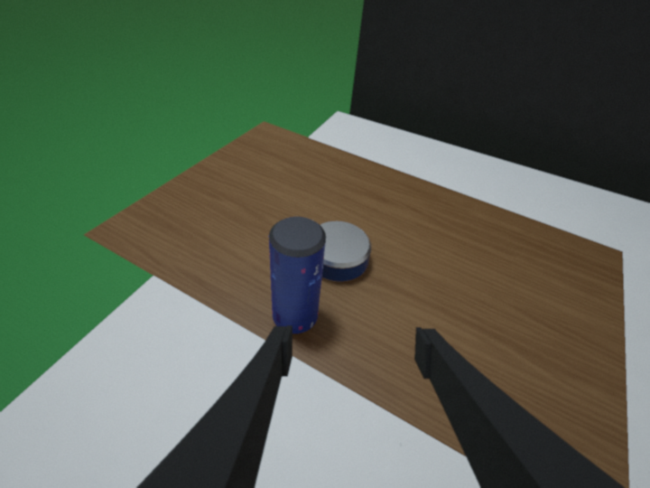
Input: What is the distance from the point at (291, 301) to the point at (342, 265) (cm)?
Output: 10.3 cm
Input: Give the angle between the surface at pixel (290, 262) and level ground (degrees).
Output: 90 degrees
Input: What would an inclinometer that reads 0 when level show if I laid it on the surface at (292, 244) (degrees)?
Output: 1 degree
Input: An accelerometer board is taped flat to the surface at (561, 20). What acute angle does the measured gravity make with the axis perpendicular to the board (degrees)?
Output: 90 degrees
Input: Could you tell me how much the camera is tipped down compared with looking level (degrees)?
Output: 45 degrees
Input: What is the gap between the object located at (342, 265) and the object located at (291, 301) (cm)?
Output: 3.8 cm
